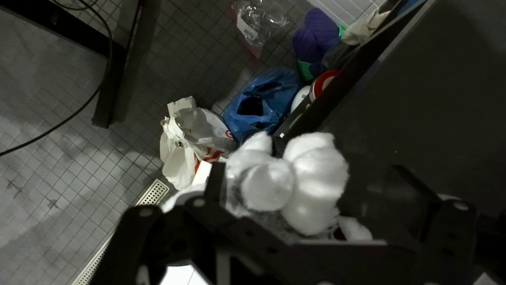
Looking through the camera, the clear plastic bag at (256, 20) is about 111.5cm away.
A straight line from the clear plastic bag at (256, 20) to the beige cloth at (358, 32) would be 46.5cm long.
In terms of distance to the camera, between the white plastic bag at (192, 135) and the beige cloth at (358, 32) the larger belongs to the white plastic bag.
